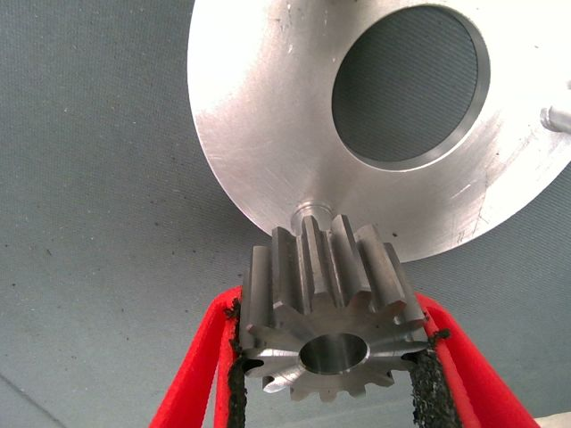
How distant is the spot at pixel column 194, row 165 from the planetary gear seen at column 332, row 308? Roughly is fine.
I get 8 centimeters.
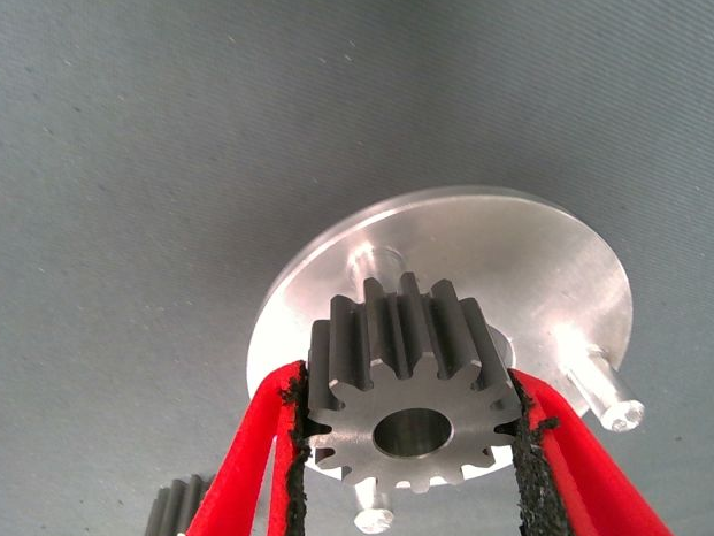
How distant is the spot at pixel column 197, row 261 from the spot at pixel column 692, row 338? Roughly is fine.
I get 19 centimeters.
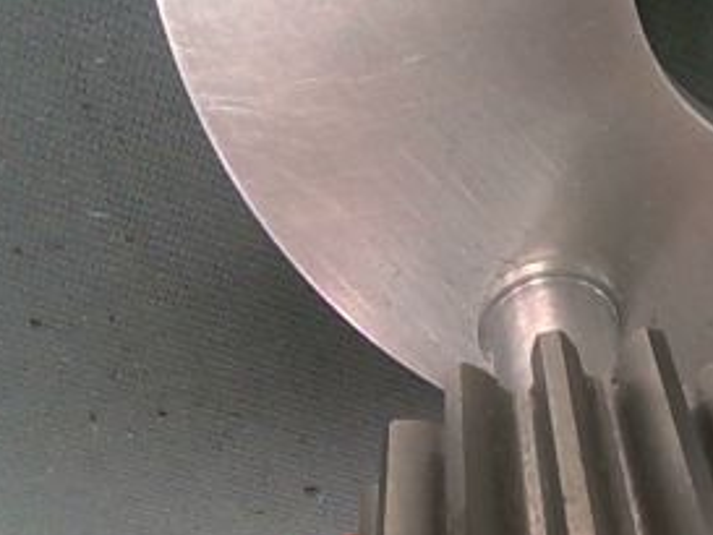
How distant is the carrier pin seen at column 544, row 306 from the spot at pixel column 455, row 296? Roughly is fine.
I get 1 centimeter.
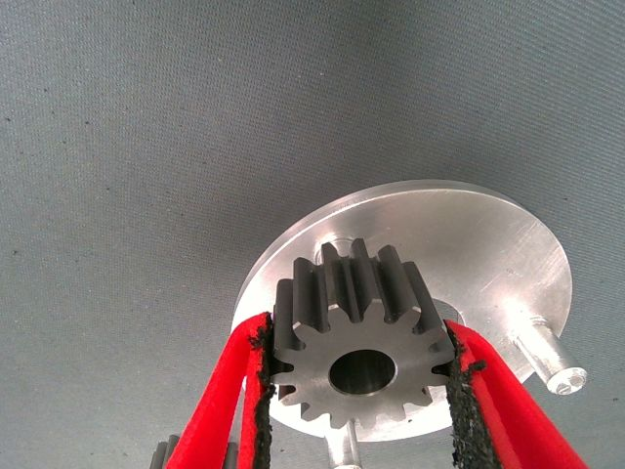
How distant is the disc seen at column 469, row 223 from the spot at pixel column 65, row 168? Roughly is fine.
I get 13 centimeters.
